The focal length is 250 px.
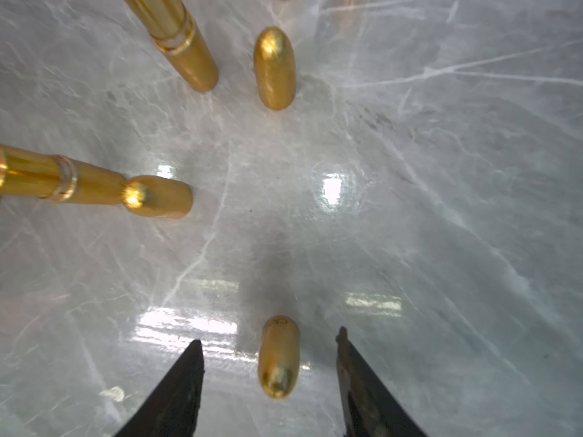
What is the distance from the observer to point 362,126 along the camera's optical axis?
5.12 inches

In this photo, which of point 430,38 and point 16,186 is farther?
point 430,38

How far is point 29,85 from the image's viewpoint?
0.132 metres

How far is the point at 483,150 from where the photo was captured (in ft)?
0.425

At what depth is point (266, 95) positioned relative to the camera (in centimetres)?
11.8

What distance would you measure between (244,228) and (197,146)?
0.050m

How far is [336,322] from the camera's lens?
0.130 meters

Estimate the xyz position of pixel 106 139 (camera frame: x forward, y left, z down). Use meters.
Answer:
(0.132, 0.107, -0.043)

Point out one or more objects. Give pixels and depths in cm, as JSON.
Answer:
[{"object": "gold cap", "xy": [278, 359], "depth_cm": 9.8}]

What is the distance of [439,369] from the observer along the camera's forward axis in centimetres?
12.9

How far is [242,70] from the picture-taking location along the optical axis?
131 mm

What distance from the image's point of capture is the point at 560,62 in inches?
5.09

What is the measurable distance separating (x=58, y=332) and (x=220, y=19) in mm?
191

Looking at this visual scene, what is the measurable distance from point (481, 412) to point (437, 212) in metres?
0.092

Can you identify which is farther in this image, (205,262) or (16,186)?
(205,262)

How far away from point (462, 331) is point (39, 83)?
0.267 meters

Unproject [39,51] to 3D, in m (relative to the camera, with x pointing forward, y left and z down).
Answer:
(0.132, 0.152, -0.094)
